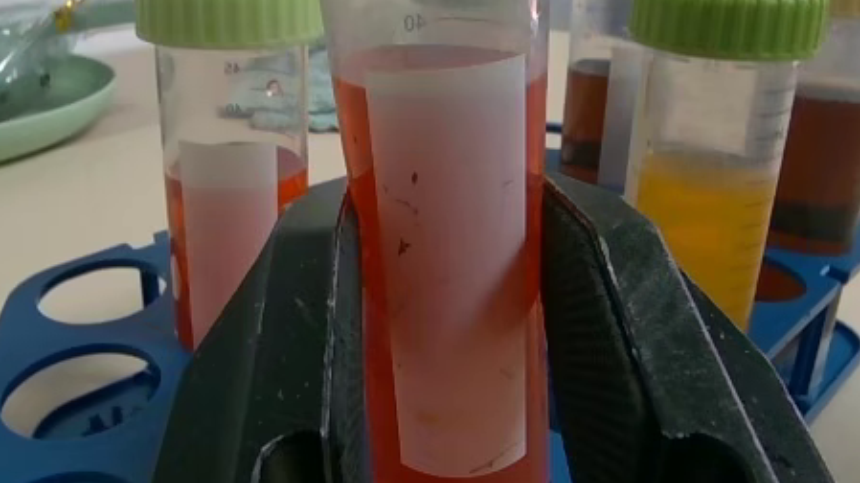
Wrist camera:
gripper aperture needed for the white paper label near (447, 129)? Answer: Looks like 1.7 centimeters.
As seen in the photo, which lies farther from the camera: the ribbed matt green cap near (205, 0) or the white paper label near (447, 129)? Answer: The more distant is the ribbed matt green cap.
